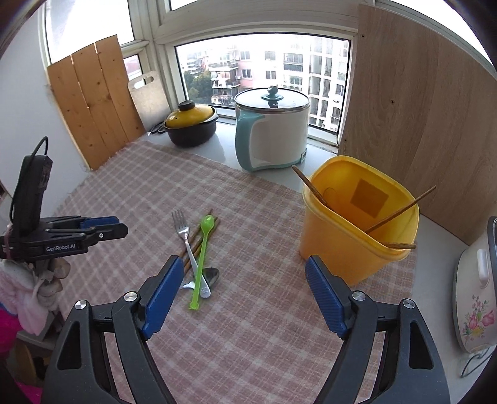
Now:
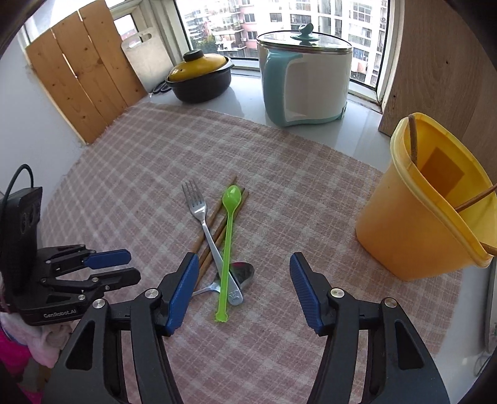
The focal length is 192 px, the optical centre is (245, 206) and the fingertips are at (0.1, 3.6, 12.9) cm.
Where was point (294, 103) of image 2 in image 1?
[260, 153]
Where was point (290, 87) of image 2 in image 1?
[256, 140]
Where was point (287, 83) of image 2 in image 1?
[252, 138]
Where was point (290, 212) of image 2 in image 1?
[249, 234]
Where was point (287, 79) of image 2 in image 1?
[252, 135]
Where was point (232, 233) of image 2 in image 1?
[206, 248]
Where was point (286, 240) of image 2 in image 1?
[245, 254]
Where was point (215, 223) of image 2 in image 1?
[194, 241]
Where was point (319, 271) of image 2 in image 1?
[269, 276]
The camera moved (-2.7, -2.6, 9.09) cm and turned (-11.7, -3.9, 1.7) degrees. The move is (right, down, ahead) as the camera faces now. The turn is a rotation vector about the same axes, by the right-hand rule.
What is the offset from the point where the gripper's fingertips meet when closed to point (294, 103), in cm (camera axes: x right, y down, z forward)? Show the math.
In image 1: (260, 153)
Lens distortion: too large to triangulate
Estimated depth ≈ 26.6 cm
Right of the camera ≈ 7.9 cm
Down from the camera ≈ -16.4 cm
From the fingertips = (right, down, depth) - fingertips = (7.9, -16.4, 26.6) - (0.1, 3.6, 12.9) = (7.8, -20.0, 13.7) cm
Between the fingers? no
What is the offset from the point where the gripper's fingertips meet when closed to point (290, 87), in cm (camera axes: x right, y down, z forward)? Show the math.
In image 1: (256, 140)
Lens distortion: too large to triangulate
Estimated depth ≈ 23.5 cm
Right of the camera ≈ 6.6 cm
Down from the camera ≈ -17.5 cm
From the fingertips = (right, down, depth) - fingertips = (6.6, -17.5, 23.5) - (0.1, 3.6, 12.9) = (6.5, -21.1, 10.6) cm
Between the fingers? no
